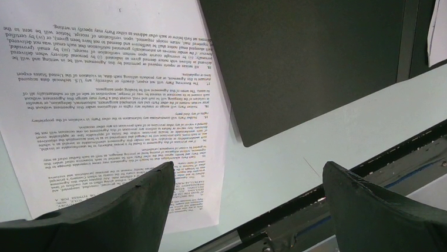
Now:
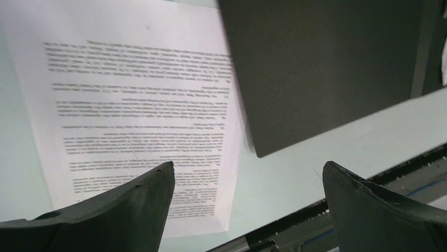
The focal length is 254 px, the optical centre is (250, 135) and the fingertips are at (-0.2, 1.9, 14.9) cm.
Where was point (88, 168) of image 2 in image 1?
[65, 164]
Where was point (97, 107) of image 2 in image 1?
[70, 98]
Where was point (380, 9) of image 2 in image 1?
out of view
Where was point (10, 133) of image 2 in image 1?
out of view
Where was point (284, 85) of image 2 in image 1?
[267, 69]
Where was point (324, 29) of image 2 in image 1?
[306, 9]
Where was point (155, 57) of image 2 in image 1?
[129, 42]
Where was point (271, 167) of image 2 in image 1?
[258, 157]
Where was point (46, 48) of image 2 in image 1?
[7, 34]
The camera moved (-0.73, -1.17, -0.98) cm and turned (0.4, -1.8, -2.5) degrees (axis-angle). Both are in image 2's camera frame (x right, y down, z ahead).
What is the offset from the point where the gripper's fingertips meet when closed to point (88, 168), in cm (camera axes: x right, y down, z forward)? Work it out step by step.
Same point in image 1: (65, 164)
Lens distortion: small, but the parallax is too slight for a reliable depth
Estimated depth ≈ 27.2 cm
Right of the camera ≈ -17.6 cm
Down from the camera ≈ 3.6 cm
Offset = (right, down, depth) - fingertips = (-17.6, 3.6, 27.2) - (-0.2, 1.9, 14.9) = (-17.4, 1.7, 12.3) cm
Would the fingertips close on that exact spot? no
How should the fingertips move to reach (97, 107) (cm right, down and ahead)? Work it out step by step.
Same point in image 1: (70, 98)
Lens distortion: small
Without the rotation = (70, 98) rotated by (-0.4, 1.8, 2.5) degrees = (84, 93)
Parallax in y = 93 - 107 = -14 px
Pixels from centre = 93 - 135 = -42 px
Depth = (focal length * move down - pixels from centre * move ahead) / parallax = (254 * (-1.17) - (-42) * (-0.98)) / (-14) = (-297.18 - 41.16) / (-14) = -338.34 / (-14) = 24.2 cm
Right of the camera ≈ -14.8 cm
Down from the camera ≈ -2.7 cm
Offset = (right, down, depth) - fingertips = (-14.8, -2.7, 24.2) - (-0.2, 1.9, 14.9) = (-14.6, -4.6, 9.3) cm
Would the fingertips close on that exact spot? no
